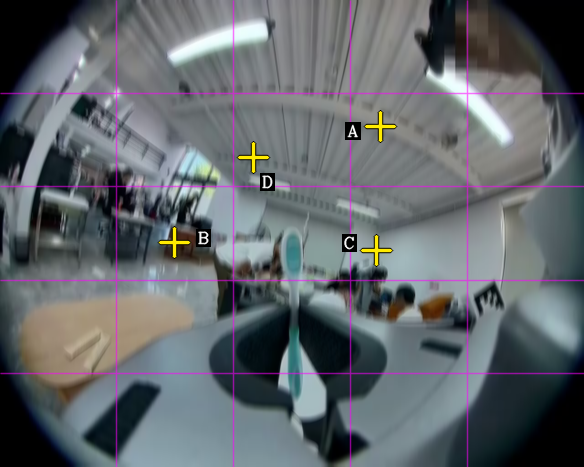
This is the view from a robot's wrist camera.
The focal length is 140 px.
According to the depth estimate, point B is 8.5 feet from the camera.
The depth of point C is 14.5 feet.
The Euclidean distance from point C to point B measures 19.6 feet.
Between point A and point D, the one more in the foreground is point A.
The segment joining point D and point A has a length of 9.2 feet.
